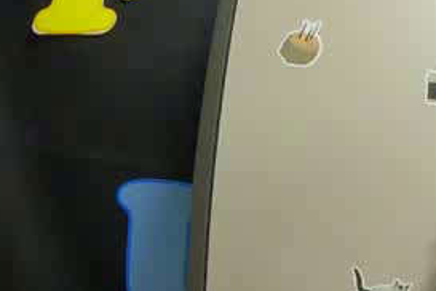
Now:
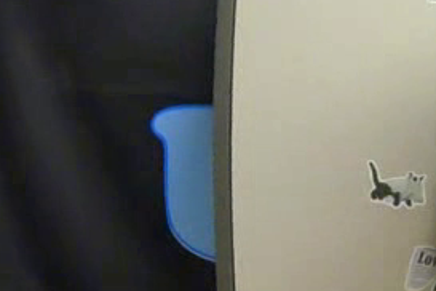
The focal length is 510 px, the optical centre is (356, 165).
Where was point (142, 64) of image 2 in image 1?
[114, 130]
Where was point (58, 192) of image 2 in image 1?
[14, 250]
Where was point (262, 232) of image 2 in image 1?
out of view
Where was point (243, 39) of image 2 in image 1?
[229, 124]
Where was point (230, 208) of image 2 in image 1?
out of view
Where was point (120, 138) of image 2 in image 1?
[82, 203]
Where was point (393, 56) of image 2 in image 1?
[386, 155]
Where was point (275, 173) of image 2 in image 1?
[253, 270]
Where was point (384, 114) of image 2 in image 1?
[372, 216]
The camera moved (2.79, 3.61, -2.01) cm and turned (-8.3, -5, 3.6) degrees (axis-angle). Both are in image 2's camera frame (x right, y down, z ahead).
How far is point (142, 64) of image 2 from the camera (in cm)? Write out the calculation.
In image 1: (114, 130)
Lens distortion: too large to triangulate
Depth: about 84.4 cm
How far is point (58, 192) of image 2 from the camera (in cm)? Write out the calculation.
In image 1: (14, 250)
Lens distortion: too large to triangulate
Depth: about 85.1 cm
